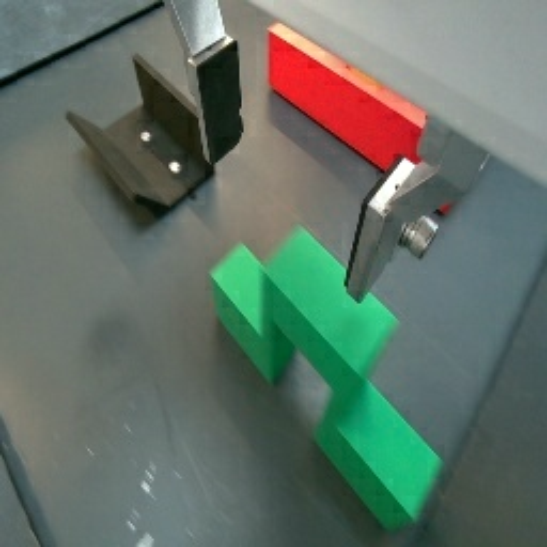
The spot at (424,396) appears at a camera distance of 24.2 centimeters.
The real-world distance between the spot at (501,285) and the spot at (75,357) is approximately 35.2 centimeters.
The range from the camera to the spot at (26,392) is 24.0 centimeters.
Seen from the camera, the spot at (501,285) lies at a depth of 28.5 centimeters.
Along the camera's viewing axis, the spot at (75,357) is 25.2 centimeters out.
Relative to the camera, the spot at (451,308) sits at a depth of 27.5 centimeters.
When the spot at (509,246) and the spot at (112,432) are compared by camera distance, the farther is the spot at (509,246).
